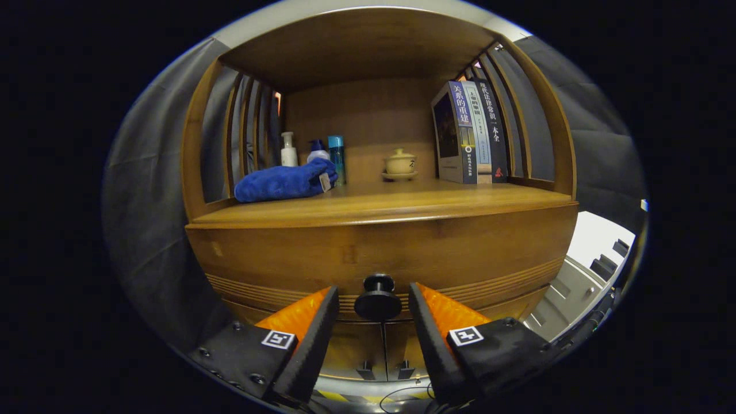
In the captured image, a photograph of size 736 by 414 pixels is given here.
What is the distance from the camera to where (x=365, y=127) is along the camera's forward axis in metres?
0.562

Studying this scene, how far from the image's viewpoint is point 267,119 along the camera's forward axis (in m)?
0.466

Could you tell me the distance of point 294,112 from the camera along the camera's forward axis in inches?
22.10

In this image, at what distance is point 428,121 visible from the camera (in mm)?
538

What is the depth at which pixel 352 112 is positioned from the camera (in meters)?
0.550

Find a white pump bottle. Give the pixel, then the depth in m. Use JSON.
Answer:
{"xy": [287, 150], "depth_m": 0.553}

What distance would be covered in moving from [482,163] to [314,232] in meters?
0.375

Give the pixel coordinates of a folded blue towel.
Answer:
[284, 181]

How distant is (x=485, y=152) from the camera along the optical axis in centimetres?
33.8

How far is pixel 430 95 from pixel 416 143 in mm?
223

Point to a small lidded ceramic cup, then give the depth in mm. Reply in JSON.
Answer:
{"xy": [400, 164], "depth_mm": 506}

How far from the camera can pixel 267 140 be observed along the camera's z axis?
1.601 feet

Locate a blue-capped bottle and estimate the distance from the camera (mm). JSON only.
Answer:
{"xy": [318, 152], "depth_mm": 545}

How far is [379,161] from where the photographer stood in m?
0.593

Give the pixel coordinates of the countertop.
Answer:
(402, 204)

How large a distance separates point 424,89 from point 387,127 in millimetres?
226

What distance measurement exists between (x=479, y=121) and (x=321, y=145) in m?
0.469

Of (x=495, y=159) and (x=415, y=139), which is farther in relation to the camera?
(x=415, y=139)

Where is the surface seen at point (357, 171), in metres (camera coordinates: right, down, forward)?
(-0.052, -0.166, 0.610)

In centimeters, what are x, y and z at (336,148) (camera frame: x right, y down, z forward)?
(-11.7, -23.8, 54.7)

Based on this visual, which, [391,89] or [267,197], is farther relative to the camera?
[391,89]
